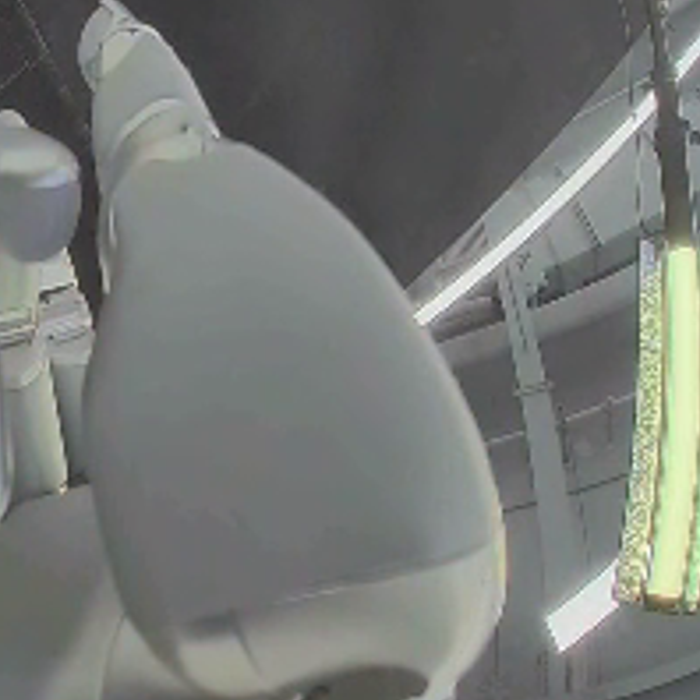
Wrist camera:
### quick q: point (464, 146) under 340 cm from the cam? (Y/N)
Y

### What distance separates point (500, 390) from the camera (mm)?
Point (500, 390) appears at a camera distance of 3110 mm.

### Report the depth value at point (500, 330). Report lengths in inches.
Point (500, 330) appears at a camera distance of 130.0 in.

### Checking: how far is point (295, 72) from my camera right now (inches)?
In camera coordinates, point (295, 72) has a depth of 41.8 in.

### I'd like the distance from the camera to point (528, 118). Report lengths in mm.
In this image, the depth of point (528, 118) is roughly 1379 mm.

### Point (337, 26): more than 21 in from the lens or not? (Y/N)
Y

